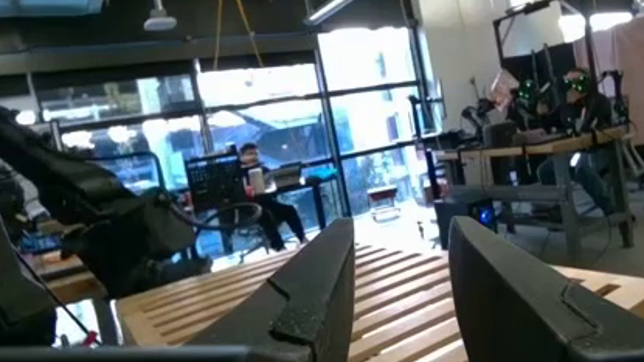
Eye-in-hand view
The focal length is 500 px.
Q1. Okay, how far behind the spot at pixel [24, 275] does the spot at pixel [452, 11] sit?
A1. 4.09 m farther.

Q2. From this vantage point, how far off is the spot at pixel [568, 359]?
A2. Close to 0.06 m.

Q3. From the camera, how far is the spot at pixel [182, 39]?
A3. Depth: 4.38 m.

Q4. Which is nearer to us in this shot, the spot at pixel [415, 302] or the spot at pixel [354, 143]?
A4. Pretty sure it's the spot at pixel [415, 302].

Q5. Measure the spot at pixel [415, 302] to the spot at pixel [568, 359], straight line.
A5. roughly 0.25 m

